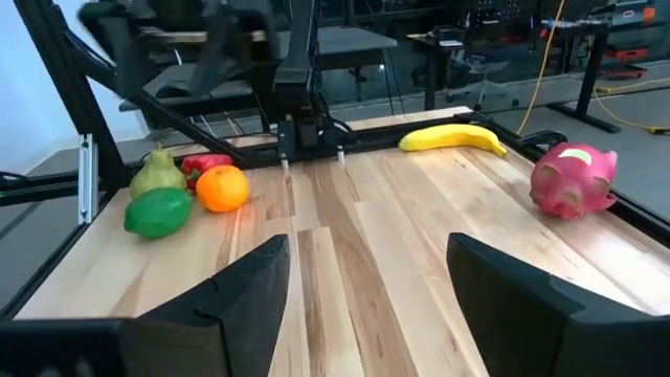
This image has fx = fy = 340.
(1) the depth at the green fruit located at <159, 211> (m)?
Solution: About 0.45 m.
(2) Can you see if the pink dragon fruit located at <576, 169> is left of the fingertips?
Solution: No.
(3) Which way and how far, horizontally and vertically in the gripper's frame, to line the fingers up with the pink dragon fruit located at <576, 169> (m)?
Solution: Right 0.26 m, then down 0.06 m.
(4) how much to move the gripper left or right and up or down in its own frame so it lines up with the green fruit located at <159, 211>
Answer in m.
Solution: Left 0.25 m, then down 0.13 m.
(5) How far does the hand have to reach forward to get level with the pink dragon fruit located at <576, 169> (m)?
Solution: About 0.28 m.
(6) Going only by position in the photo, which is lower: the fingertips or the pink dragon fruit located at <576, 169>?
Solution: The fingertips.
